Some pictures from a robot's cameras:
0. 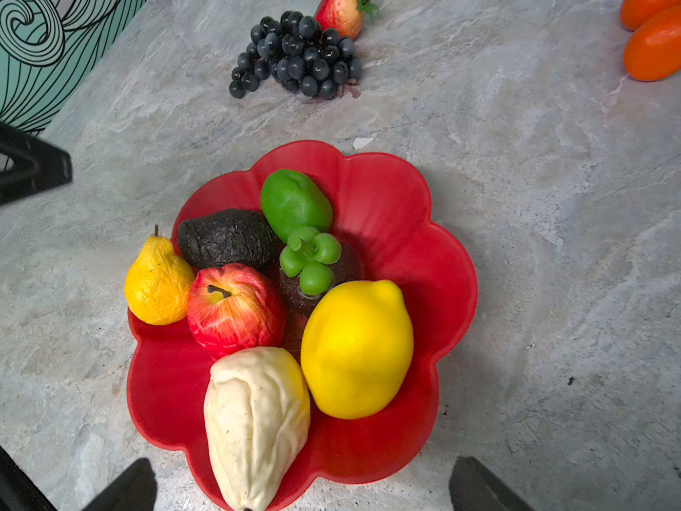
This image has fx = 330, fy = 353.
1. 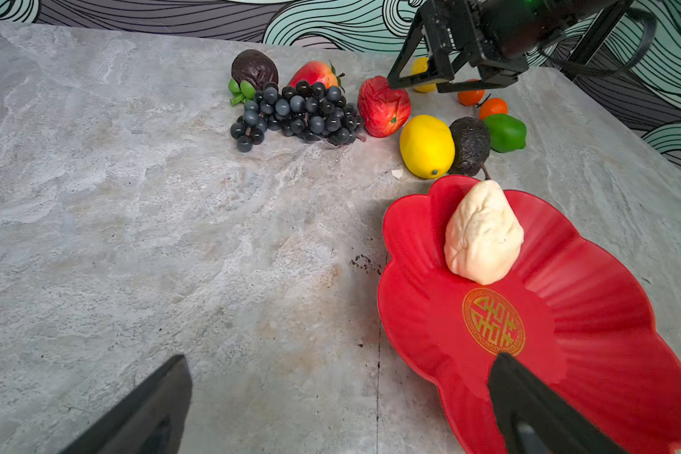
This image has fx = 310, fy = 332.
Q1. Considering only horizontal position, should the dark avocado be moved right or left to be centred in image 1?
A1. left

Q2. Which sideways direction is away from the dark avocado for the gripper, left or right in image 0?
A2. right

